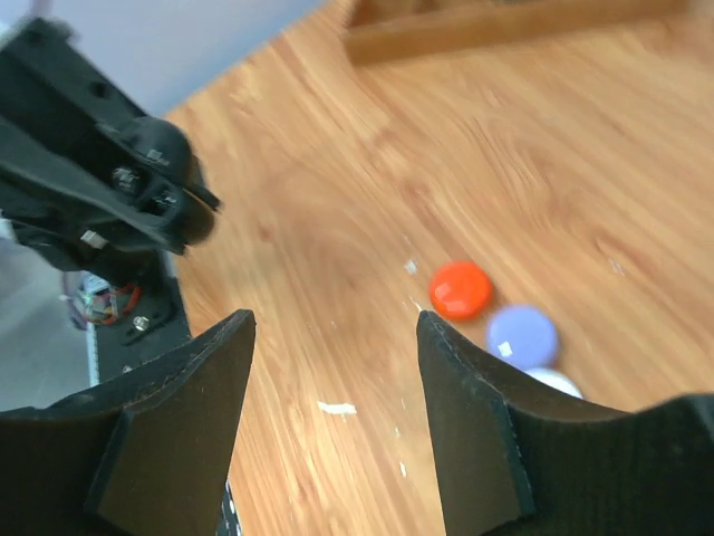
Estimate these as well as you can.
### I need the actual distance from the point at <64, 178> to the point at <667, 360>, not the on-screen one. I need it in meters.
Around 0.367 m.

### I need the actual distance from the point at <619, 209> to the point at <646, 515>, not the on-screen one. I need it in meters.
Around 0.358 m.

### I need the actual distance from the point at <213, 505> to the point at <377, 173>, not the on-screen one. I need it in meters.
Around 0.384 m.

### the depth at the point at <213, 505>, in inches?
Around 4.2 in.

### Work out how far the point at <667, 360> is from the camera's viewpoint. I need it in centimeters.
Around 28.3 cm.

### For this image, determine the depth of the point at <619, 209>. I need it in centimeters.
Around 34.1 cm.

